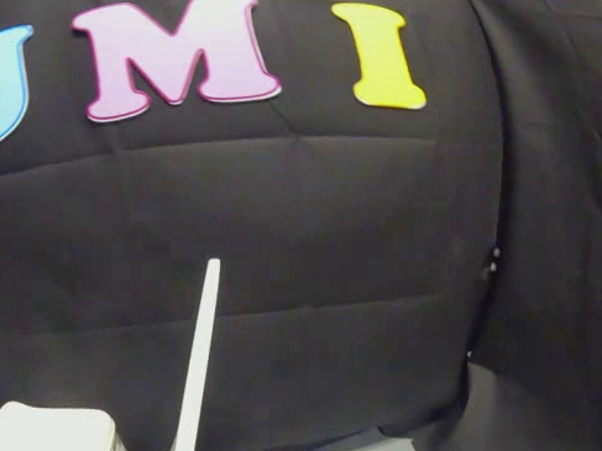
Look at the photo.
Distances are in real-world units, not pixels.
Prompt: Please give distance of the point at (352, 384) from the point at (61, 342). Reply in plain English.
Response: Measured in 3D, the distance from the point at (352, 384) to the point at (61, 342) is 736 mm.

Prompt: Work out how far the point at (388, 156) is from the camera's viewpoint. Reply in plain English.
Response: The distance from the camera to the point at (388, 156) is 856 mm.

Prompt: Looking at this photo, what's the depth of the point at (344, 155)? Reply in plain English.
Response: The estimated depth of the point at (344, 155) from the camera is 829 mm.

Prompt: Camera-to-point at (182, 234) range? Reply in plain English.
Response: The point at (182, 234) sits 769 mm from the camera.

